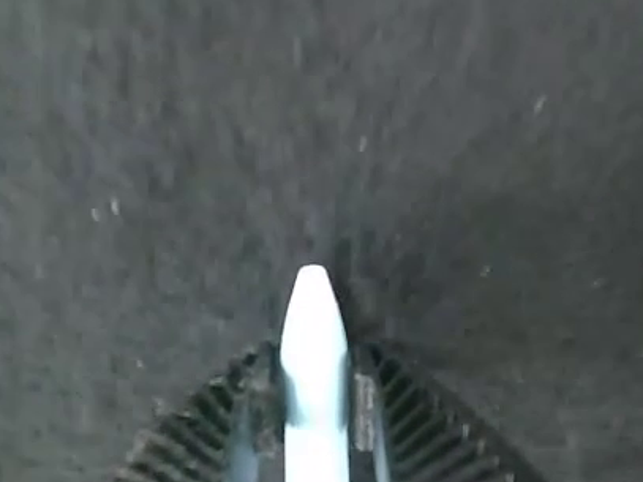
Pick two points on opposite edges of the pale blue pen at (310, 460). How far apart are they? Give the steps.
True span ≈ 1.2 cm
Endpoints: (284, 461), (347, 460)
Apparent span = √((347 − 284)² + (461 − 460)²) = 63 px
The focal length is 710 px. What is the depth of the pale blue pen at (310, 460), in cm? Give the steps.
Depth = focal length × true span ÷ apparent span = 710 × 1.2 ÷ 63 = 13.5 cm
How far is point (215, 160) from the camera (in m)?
0.114
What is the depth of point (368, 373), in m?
0.118
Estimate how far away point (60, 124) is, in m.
0.113
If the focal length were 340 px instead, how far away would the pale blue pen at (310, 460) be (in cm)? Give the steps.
Depth = focal length × true span ÷ apparent span = 340 × 1.2 ÷ 63 = 6.5 cm
